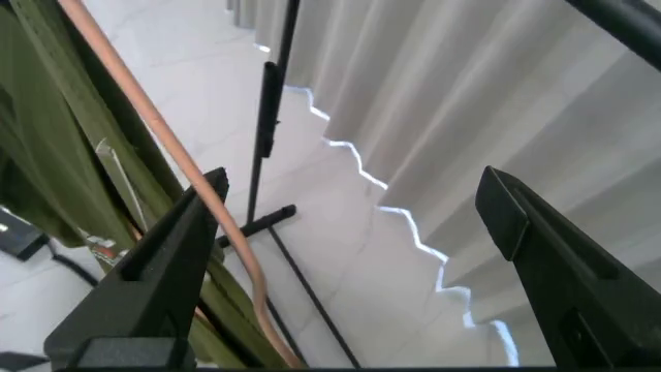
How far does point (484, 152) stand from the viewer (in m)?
1.056

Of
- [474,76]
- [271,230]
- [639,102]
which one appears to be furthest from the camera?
[271,230]

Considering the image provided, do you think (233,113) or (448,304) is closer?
(448,304)

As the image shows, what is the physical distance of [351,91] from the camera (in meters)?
1.393

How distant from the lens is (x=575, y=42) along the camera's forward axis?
2.521ft

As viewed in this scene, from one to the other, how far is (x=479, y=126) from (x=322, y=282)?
754 mm

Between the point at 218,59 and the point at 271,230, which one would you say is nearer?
the point at 271,230

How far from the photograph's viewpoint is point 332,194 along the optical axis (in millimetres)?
1442

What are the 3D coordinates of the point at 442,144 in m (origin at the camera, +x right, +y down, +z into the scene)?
(0.398, -0.146, 1.167)

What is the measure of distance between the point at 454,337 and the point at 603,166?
770mm

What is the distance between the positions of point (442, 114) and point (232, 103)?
0.969m

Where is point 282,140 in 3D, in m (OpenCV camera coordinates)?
(-0.211, -0.210, 1.536)

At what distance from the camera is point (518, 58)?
2.871 ft

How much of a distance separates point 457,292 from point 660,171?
0.787 m

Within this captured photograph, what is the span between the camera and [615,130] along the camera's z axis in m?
0.767

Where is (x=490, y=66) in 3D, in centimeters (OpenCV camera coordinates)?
(45.6, -33.6, 93.7)

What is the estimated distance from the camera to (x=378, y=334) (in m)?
1.172

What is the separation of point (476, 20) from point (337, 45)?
62.9 centimetres

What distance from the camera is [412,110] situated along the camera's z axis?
1226 millimetres

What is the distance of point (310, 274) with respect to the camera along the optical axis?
4.038ft

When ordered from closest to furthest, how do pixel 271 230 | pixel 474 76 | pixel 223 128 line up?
1. pixel 474 76
2. pixel 271 230
3. pixel 223 128

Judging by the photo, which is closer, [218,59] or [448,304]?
[448,304]

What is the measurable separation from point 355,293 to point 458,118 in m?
0.711
